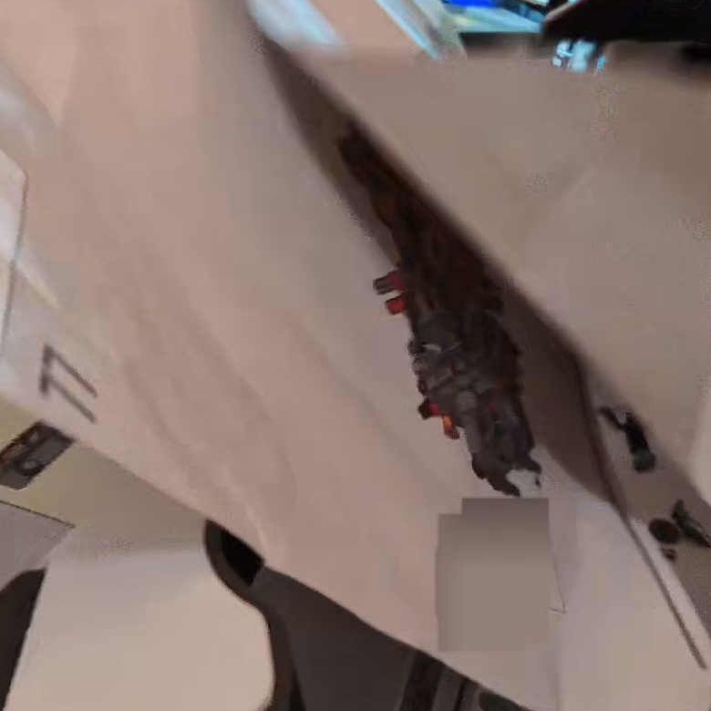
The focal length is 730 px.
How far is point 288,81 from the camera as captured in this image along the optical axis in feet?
0.430

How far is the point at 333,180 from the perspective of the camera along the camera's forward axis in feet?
0.425

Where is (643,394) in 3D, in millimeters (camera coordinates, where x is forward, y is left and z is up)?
(119, -50, -7)

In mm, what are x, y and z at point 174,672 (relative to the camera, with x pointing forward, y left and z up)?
(75, 17, -32)

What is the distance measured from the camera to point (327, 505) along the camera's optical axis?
105 millimetres

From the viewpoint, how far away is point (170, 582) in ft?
0.288

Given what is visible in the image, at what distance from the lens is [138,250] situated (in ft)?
0.345

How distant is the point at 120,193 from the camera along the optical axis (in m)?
0.108

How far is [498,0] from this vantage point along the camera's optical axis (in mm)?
5003

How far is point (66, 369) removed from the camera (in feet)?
0.301

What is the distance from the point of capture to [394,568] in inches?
4.25
